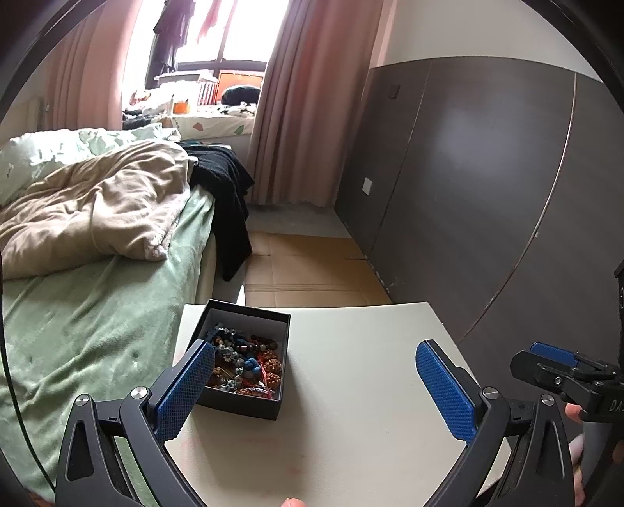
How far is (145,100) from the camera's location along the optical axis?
1454 mm

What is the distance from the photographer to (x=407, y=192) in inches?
40.15

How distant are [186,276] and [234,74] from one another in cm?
230.8

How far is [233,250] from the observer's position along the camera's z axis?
1036 mm

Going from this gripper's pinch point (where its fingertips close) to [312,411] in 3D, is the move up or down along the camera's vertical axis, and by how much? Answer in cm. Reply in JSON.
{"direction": "down", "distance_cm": 13.0}

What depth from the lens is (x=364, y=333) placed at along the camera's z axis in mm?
361

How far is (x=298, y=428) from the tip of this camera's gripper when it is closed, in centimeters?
17.2

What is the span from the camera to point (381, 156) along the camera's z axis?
3.965 ft

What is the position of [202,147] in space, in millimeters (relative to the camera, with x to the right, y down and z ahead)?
(-579, -648, 1037)

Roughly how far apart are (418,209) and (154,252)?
3.199 feet

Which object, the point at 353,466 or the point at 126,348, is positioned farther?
the point at 126,348

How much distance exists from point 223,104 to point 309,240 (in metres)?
1.276

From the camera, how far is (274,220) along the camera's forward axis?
1.579m

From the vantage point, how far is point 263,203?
1.618m

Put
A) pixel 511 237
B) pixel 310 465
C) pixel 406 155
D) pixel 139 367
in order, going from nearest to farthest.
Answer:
1. pixel 310 465
2. pixel 139 367
3. pixel 511 237
4. pixel 406 155

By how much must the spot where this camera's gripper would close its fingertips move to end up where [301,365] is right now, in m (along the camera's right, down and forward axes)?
(-0.016, 0.089, 0.168)

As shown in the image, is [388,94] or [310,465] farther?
[388,94]

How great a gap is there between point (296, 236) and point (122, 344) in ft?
4.168

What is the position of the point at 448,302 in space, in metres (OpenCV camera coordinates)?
(0.497, 0.113, 0.783)

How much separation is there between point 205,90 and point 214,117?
0.802 meters

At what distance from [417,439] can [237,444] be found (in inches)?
8.49

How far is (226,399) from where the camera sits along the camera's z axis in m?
0.199

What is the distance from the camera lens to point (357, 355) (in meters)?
0.327

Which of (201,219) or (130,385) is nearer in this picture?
(130,385)

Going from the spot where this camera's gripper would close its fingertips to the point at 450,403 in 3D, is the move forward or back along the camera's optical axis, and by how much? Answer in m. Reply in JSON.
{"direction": "back", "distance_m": 0.060}

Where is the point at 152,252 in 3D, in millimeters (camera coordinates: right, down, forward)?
(-297, -34, 369)

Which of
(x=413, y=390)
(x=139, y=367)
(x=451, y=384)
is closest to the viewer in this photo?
(x=451, y=384)
